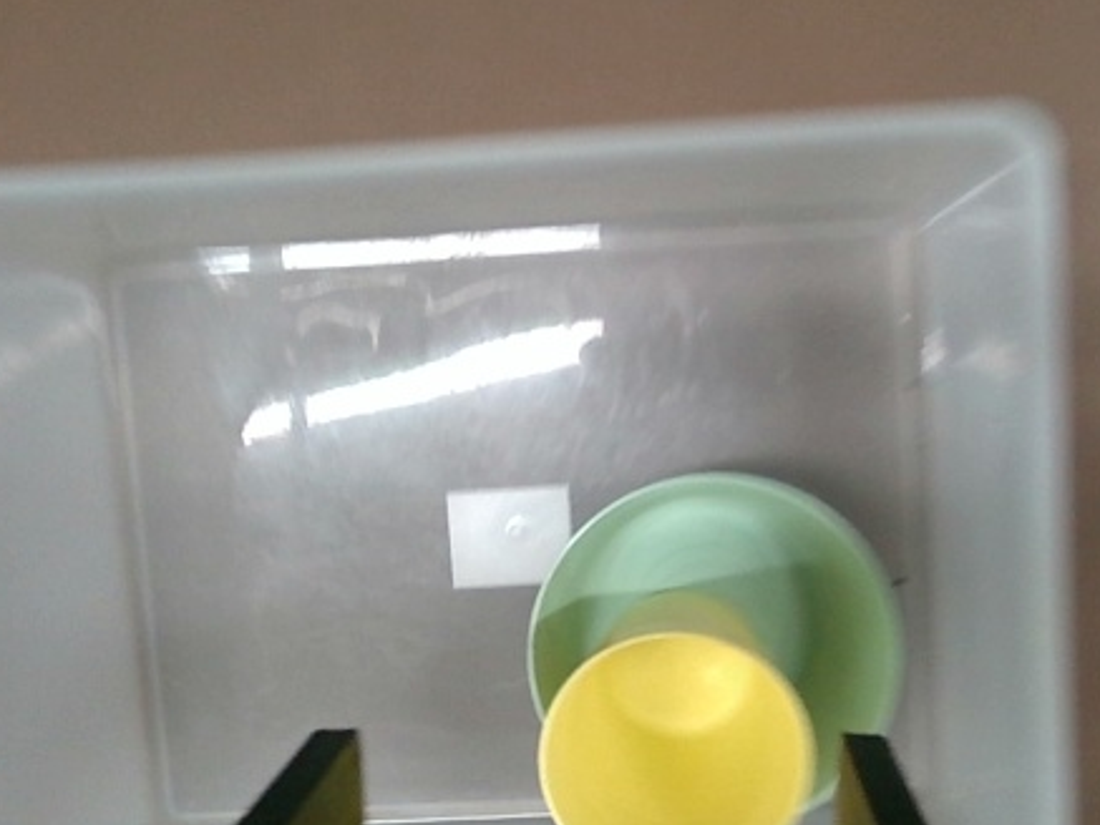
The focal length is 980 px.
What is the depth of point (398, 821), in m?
0.375
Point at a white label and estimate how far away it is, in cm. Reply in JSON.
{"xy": [512, 534], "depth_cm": 36.5}
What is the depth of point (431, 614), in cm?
36.8
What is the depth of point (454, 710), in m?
0.371
